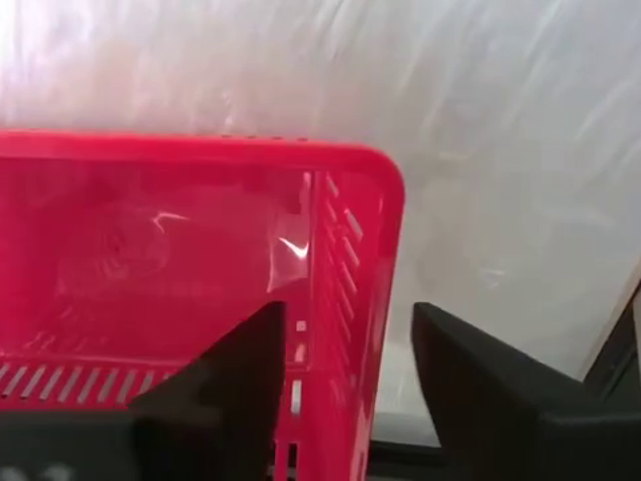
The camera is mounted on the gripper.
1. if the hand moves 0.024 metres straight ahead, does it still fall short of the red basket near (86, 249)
yes
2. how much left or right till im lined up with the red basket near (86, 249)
Roughly 3.5 inches to the left for the red basket near (86, 249).
